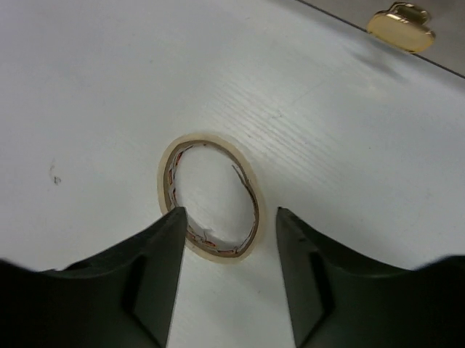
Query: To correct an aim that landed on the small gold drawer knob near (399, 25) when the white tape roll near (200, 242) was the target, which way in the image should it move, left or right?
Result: Left
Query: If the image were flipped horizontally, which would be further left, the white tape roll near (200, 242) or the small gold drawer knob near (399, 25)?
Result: The small gold drawer knob
